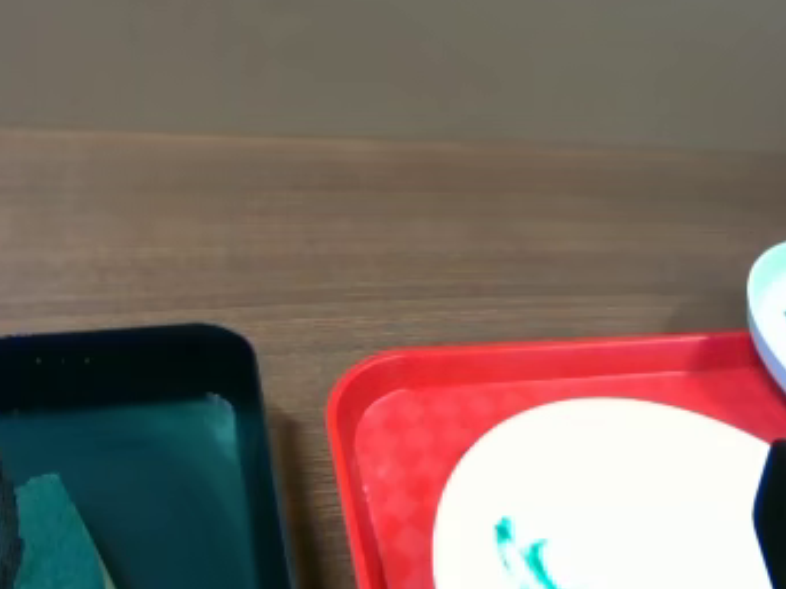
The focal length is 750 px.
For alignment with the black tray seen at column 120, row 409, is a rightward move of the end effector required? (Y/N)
N
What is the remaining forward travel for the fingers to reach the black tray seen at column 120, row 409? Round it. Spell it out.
Nineteen centimetres
